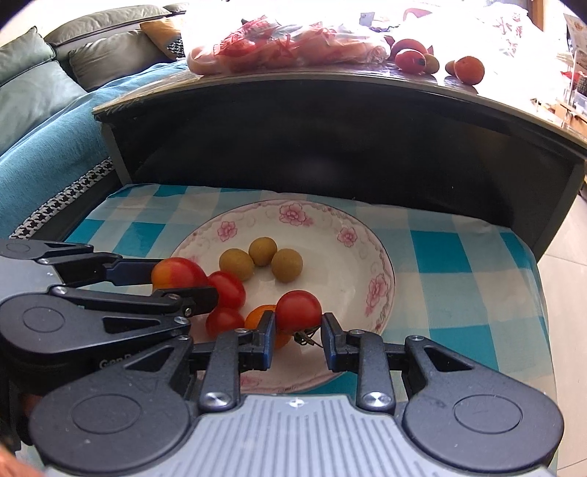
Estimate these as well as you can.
What distance separates the spot at pixel (503, 212) from the spot at pixel (321, 405) (millimeters)? Leave out the unit.
310
Is a floral plate visible? Reply YES or NO.
YES
Is the cherry tomato @ (298, 311) nearer than 80 millimetres to the camera or not? Reply YES or NO. Not visible? Then just say null.
NO
